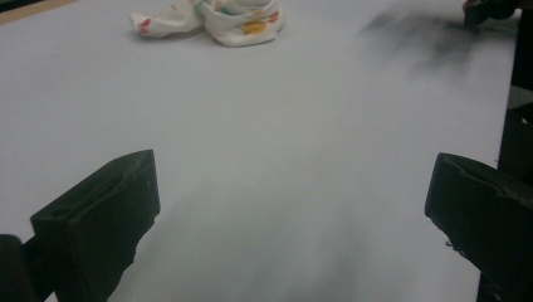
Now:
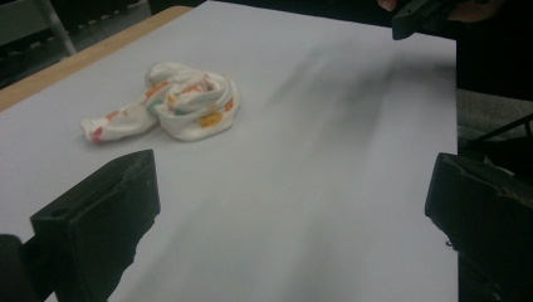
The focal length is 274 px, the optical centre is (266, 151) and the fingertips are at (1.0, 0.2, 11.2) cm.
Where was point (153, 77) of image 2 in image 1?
out of view
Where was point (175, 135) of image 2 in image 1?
[218, 37]
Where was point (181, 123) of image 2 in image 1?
[226, 25]
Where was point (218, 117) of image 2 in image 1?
[261, 26]
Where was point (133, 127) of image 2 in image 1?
[179, 24]
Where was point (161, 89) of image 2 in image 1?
out of view
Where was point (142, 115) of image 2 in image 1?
[189, 13]
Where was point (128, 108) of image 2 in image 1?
[177, 3]
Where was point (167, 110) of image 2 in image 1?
[215, 9]
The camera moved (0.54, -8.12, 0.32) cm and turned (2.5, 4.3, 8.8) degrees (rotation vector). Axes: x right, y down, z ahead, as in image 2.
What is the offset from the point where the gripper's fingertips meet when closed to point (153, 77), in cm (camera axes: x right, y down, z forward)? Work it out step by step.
In image 1: out of view, so can't triangulate
Estimated depth ≈ 31.9 cm
Right of the camera = (x - centre x) · depth / focal length = (153 - 266) · 31.9 / 274 = -13.2 cm
Down from the camera = (y - centre y) · depth / focal length = (77 - 151) · 31.9 / 274 = -8.6 cm
Offset = (right, down, depth) - fingertips = (-13.2, -8.6, 31.9) - (1.0, 0.2, 11.2) = (-14.2, -8.8, 20.7) cm
Would closing now pinch that exact spot? no
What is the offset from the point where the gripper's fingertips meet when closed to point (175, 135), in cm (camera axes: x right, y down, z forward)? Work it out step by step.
In image 1: (218, 37)
Lens distortion: small
Corrected for the turn = (218, 37) rotated by (-2.5, -4.3, -8.8) degrees = (181, 59)
Disparity in y = 59 - 135 = -76 px
Pixels from centre = 59 - 151 = -92 px
Depth = (focal length · move down - pixels from centre · move ahead) / disparity = (274 · (-8.12) - (-92) · 0.32) / (-76) = (-2224.88 - (-29.44)) / (-76) = -2195.44 / (-76) = 28.9 cm
Right of the camera = (x - centre x) · depth / focal length = (175 - 266) · 28.9 / 274 = -9.6 cm
Down from the camera = (y - centre y) · depth / focal length = (135 - 151) · 28.9 / 274 = -1.7 cm
Offset = (right, down, depth) - fingertips = (-9.6, -1.7, 28.9) - (1.0, 0.2, 11.2) = (-10.6, -1.9, 17.7) cm
Would closing now pinch that exact spot? no
